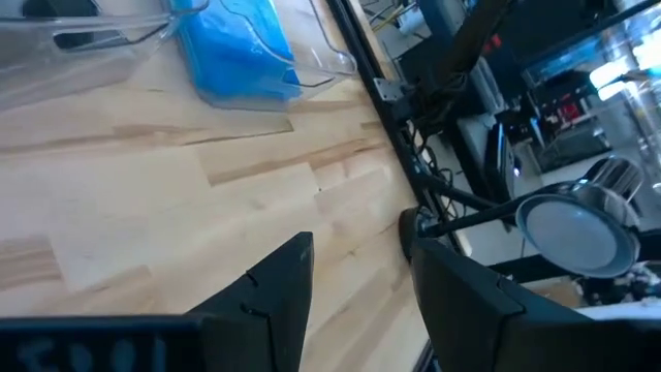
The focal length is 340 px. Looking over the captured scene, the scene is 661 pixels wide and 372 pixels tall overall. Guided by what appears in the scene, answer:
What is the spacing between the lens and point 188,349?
3.5 cm

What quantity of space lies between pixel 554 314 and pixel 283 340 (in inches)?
2.00

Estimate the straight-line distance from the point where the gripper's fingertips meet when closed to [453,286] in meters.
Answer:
0.04

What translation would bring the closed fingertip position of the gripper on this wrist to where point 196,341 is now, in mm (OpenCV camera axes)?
(-24, -3, -75)

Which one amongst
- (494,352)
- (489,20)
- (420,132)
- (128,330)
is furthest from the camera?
(420,132)

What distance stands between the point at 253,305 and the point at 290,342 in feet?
0.06

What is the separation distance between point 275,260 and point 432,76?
0.56 metres

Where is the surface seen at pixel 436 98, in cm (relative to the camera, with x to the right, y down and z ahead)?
(18.3, -16.1, 59.3)

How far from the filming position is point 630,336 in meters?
0.04

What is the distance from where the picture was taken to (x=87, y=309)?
0.23m

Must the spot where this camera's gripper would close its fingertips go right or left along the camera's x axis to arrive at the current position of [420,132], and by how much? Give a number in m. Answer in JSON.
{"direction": "right", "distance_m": 0.164}

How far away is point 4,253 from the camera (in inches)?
8.20

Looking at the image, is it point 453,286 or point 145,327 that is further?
point 453,286

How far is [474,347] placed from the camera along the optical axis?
0.07 meters

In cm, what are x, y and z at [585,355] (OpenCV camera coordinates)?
(3.2, 2.1, 4.1)

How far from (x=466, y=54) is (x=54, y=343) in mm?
565

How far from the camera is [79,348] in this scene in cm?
3.5

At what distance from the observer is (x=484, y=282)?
7.2 centimetres

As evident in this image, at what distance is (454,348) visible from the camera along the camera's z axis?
7.5cm

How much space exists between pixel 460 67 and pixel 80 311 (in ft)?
1.82

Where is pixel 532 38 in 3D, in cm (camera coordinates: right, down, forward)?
(73.3, -55.4, 121.9)

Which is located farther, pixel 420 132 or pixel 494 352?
pixel 420 132

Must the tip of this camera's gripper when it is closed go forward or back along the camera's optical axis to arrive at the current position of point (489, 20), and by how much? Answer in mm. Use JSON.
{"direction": "forward", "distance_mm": 331}

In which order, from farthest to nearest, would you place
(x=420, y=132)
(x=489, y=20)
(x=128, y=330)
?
(x=420, y=132)
(x=489, y=20)
(x=128, y=330)

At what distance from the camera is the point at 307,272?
8.9 centimetres

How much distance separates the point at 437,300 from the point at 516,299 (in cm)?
2.3
